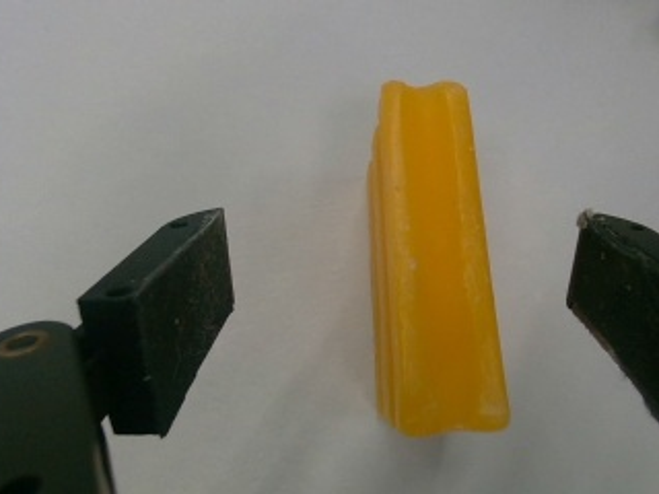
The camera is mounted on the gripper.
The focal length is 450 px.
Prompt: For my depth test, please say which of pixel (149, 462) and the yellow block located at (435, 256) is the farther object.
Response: Pixel (149, 462), I'd say.

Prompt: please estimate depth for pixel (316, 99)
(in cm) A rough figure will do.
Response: The camera is 22 centimetres from pixel (316, 99).

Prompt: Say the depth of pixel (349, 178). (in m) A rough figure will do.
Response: It's 0.21 metres away.

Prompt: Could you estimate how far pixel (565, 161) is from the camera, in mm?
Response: Estimated at 210 millimetres.

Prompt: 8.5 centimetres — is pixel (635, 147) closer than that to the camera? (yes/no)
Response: No.

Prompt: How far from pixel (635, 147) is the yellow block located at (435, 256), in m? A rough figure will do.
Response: roughly 0.16 metres

